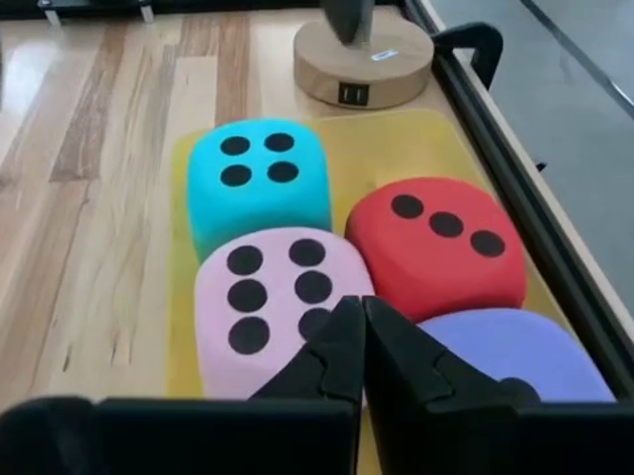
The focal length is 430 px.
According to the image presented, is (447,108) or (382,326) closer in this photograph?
(382,326)

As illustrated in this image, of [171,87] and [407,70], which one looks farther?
[171,87]

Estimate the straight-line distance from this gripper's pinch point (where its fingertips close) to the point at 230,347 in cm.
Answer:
8.7

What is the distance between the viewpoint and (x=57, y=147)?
0.37 meters

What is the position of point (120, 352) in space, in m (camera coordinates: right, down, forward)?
(-0.117, 0.069, 0.257)

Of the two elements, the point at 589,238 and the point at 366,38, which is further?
the point at 589,238

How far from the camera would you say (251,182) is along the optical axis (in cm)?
23.2

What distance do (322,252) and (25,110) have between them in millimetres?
363

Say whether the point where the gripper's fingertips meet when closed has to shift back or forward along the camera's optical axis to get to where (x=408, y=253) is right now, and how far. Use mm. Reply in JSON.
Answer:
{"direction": "forward", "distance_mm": 97}

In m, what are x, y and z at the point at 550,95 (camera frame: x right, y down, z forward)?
(1.046, -0.636, 1.903)

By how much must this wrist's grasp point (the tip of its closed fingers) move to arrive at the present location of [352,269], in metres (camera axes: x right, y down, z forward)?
(0.005, -0.004, 0.091)

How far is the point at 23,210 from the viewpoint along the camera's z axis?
12.86 inches

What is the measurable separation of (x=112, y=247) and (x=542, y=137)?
5.938 feet

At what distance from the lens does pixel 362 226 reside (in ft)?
0.74

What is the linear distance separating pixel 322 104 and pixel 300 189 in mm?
213

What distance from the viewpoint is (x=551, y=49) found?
7.049 ft

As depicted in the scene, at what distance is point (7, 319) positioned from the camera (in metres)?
0.27

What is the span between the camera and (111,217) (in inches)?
12.77

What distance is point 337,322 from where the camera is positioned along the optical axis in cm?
8.7

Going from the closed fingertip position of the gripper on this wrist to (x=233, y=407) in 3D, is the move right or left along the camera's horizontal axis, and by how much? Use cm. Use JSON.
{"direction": "left", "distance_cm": 1.9}

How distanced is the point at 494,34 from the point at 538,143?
1443 mm

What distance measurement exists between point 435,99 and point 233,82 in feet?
0.67

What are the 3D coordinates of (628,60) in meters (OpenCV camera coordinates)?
(1.544, -0.881, 2.095)

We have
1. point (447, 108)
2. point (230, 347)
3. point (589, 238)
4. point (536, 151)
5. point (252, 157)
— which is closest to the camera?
point (230, 347)

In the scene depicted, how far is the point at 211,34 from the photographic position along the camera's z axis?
0.50m

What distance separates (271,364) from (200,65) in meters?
0.38

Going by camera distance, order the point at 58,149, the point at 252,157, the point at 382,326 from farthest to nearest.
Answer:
the point at 58,149 → the point at 252,157 → the point at 382,326
